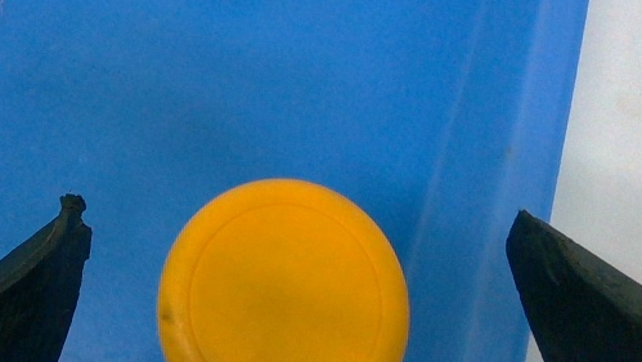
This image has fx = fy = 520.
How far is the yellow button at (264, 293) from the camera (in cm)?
7.7
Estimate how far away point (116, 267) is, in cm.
14.9
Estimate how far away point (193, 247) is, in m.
0.079
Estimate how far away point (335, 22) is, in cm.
18.5
